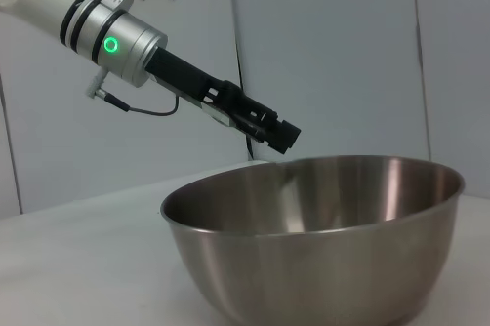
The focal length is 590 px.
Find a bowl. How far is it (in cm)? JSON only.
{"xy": [322, 248], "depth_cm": 34.7}
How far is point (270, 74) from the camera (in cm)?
91.2
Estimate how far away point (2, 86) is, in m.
0.803
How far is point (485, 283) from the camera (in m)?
0.444
